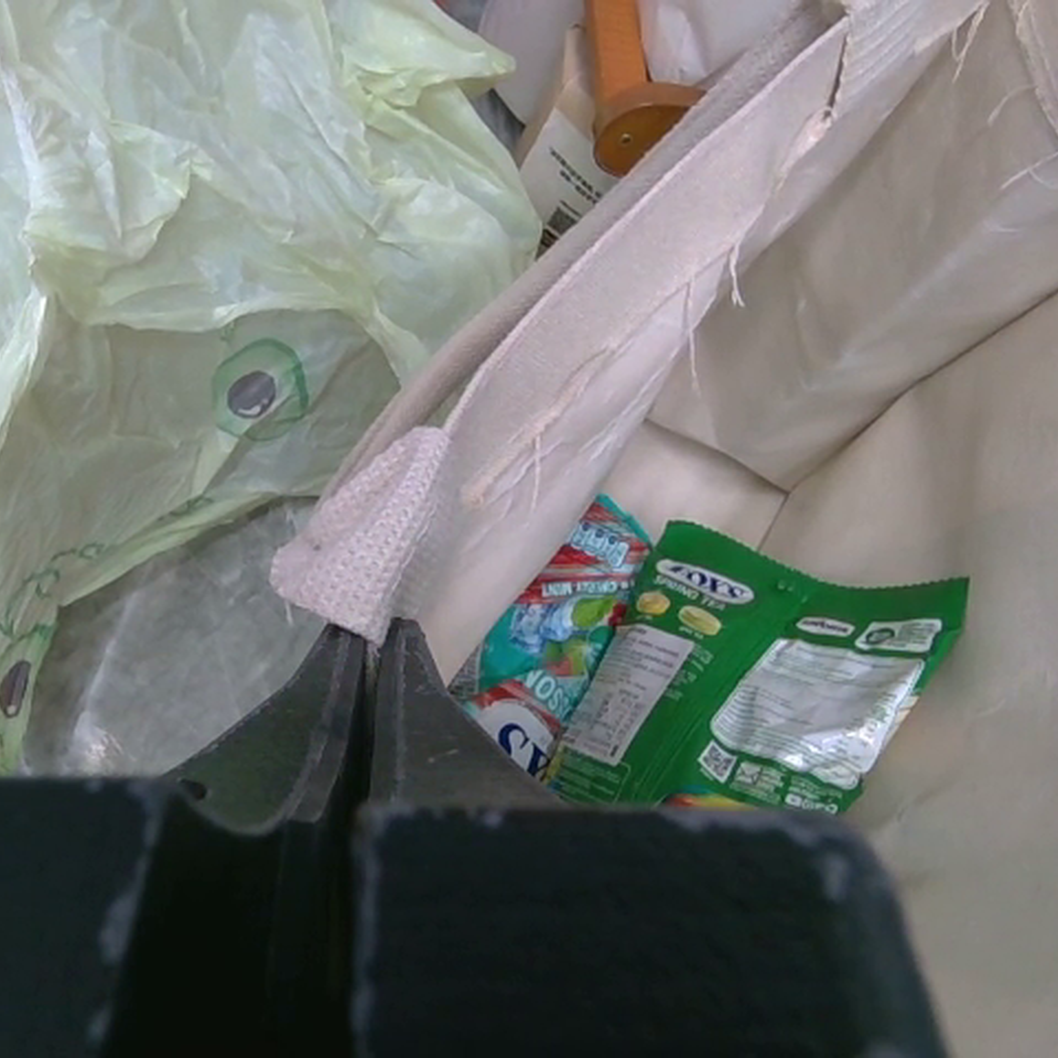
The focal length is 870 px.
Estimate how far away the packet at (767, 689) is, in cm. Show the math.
True size ≈ 11.1 cm
Endpoints: (605, 656), (905, 717)
Size in the image = √((905 − 605)² + (717 − 656)²) = 306 px
Distance = focal length × true size / size in the image = 870 × 11.1 / 306 = 31.6 cm
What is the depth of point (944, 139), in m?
0.262
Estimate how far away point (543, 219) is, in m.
0.442
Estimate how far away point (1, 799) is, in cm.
3.4
